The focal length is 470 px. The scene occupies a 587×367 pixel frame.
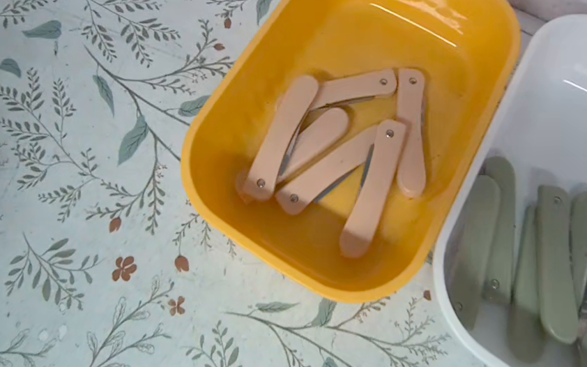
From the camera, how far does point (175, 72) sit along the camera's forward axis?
0.394 metres

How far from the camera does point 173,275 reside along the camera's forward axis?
34.3 cm

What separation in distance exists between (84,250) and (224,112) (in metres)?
0.137

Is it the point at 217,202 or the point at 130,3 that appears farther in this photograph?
the point at 130,3

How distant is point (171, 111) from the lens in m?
0.383

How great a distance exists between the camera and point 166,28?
40.8 cm

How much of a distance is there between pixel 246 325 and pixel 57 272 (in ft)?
0.451

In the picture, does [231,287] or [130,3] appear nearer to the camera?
[231,287]

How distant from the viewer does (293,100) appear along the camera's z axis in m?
0.356

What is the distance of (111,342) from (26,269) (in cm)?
8.0

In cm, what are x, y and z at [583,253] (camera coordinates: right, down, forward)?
(20.6, 4.6, 31.9)

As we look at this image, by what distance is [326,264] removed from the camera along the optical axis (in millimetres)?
335

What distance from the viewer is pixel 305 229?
344 mm

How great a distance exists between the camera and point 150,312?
13.21 inches

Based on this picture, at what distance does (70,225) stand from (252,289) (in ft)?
0.459

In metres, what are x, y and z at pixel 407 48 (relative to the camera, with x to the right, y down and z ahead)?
(0.099, -0.108, 0.386)

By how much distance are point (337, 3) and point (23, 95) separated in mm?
267

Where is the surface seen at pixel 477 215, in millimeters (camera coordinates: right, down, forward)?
(131, 20, 322)

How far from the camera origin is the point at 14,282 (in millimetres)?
346

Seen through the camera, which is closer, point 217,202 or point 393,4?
point 217,202

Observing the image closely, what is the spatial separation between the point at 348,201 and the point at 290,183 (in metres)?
0.045
